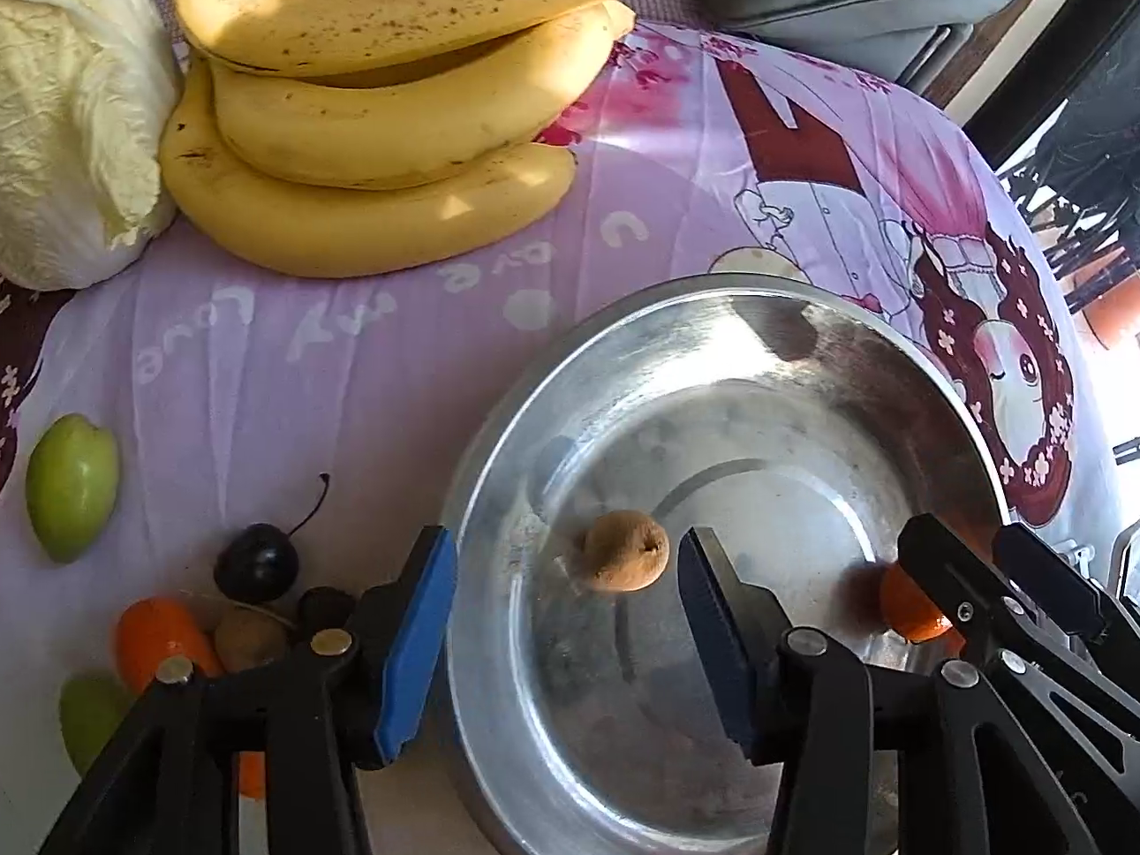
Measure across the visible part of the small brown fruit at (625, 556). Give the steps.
Real span: about 2.5 cm
Opposite edges: (625, 510), (625, 591)
Span in the image = 591 - 510 = 81 px
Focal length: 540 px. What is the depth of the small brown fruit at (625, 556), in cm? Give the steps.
Depth = focal length * real span / span in the image = 540 * 2.5 / 81 = 16.7 cm
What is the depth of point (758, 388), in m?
0.205
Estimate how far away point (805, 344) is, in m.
0.199
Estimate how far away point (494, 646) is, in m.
0.147
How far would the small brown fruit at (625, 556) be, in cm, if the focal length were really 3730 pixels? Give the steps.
Depth = focal length * real span / span in the image = 3730 * 2.5 / 81 = 115.1 cm
